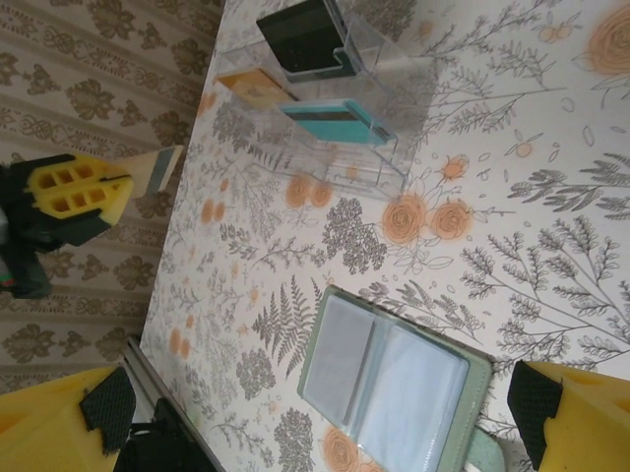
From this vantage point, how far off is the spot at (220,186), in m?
About 0.562 m.
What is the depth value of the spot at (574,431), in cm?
Close to 7.2 cm.
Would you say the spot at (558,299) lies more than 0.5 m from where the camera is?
nope
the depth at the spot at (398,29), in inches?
That's 13.7 in.
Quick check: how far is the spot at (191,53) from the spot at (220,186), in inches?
Estimated: 13.2 in.
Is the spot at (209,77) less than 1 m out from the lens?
yep
